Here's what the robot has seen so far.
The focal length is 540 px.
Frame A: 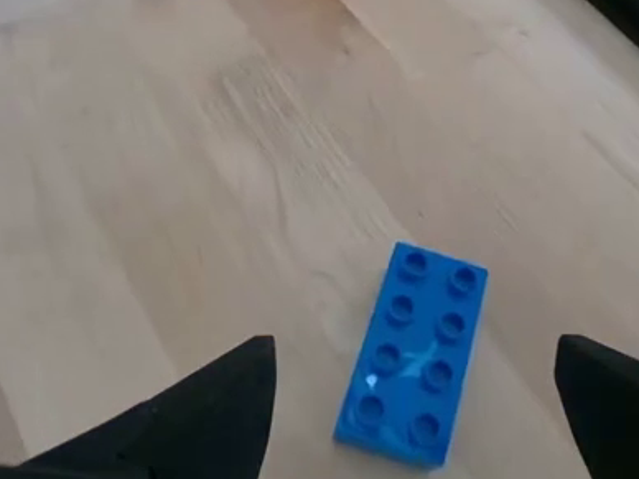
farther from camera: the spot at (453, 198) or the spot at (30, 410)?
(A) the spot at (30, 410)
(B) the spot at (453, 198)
(B) the spot at (453, 198)
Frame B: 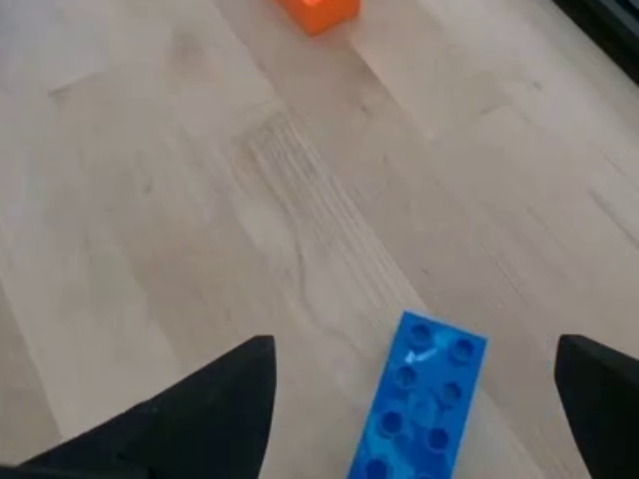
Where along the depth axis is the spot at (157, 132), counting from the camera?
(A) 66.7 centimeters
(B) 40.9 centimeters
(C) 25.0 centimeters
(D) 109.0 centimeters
(C) 25.0 centimeters
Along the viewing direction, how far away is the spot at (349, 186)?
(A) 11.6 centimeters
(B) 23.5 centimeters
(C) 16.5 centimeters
(B) 23.5 centimeters
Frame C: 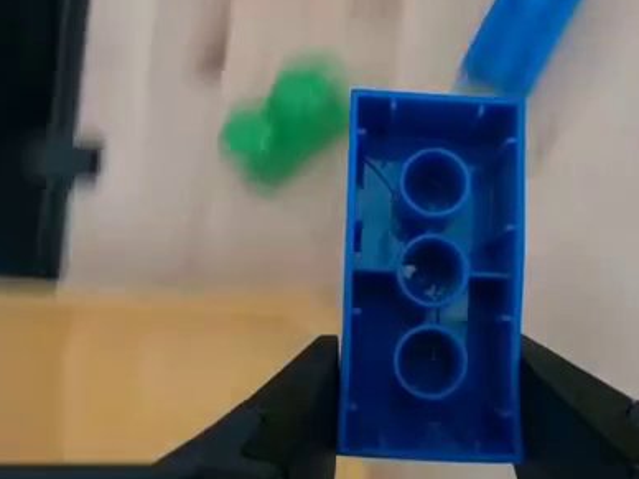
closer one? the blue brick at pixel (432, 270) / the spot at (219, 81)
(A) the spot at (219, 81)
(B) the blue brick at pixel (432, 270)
(B) the blue brick at pixel (432, 270)
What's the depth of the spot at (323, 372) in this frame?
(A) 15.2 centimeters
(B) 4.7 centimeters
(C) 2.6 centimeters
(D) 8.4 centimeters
(D) 8.4 centimeters
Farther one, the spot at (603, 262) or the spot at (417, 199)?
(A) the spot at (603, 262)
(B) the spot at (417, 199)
(A) the spot at (603, 262)
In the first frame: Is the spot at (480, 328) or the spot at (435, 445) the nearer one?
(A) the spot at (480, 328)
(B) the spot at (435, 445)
(B) the spot at (435, 445)
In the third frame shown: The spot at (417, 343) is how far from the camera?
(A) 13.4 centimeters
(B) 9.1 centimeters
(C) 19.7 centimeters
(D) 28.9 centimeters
(B) 9.1 centimeters
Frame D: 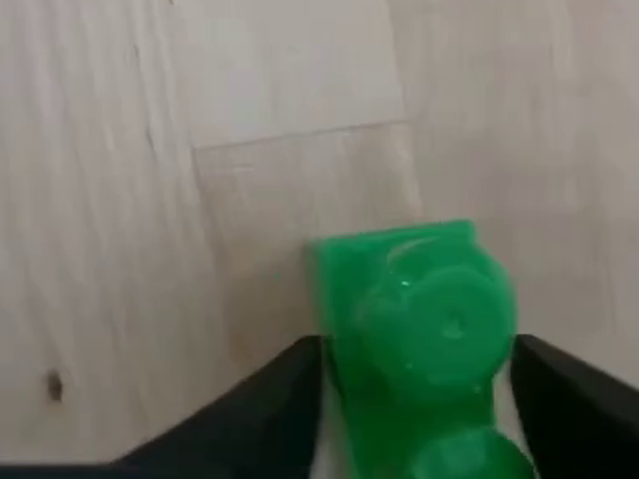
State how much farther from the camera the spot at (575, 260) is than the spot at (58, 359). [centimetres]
2.0 centimeters.
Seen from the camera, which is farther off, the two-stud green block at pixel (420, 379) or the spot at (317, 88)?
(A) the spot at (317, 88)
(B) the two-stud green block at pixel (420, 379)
(A) the spot at (317, 88)
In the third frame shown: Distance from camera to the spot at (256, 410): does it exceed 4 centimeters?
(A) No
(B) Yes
(B) Yes
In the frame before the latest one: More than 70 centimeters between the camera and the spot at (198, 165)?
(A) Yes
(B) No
(B) No
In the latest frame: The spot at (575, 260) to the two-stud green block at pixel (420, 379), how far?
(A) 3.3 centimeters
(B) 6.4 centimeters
(B) 6.4 centimeters
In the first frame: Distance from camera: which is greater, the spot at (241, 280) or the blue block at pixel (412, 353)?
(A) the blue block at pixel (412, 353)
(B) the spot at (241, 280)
(B) the spot at (241, 280)
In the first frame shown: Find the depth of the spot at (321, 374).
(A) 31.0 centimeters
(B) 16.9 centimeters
(B) 16.9 centimeters
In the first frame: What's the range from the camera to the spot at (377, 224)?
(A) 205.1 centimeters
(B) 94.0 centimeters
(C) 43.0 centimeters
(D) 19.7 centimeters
(D) 19.7 centimeters
